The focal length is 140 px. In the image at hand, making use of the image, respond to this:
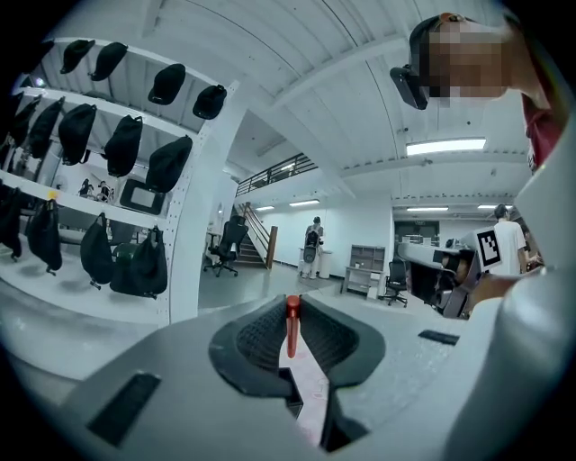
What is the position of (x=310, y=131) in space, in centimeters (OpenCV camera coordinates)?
(34.8, -164.8, 197.9)

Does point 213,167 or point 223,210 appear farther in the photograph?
point 223,210

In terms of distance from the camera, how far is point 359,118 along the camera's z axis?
150.6 cm

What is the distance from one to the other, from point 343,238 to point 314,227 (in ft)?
3.594

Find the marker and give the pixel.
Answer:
[292,329]

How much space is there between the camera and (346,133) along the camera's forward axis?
6.101 ft

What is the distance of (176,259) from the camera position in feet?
2.639

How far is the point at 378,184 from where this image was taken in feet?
10.285

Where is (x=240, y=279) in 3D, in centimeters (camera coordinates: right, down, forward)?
(-90.4, 92.6, 237.7)

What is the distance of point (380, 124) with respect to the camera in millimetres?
1491

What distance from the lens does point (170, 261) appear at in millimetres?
459

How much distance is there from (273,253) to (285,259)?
122.0 centimetres

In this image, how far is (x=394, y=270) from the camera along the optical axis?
2914 mm

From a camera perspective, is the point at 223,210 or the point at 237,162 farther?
the point at 237,162

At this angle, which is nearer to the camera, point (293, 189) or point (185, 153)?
point (185, 153)

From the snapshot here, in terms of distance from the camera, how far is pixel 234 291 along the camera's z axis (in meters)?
1.791

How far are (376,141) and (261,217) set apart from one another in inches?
207.98

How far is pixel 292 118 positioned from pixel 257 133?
10.900ft
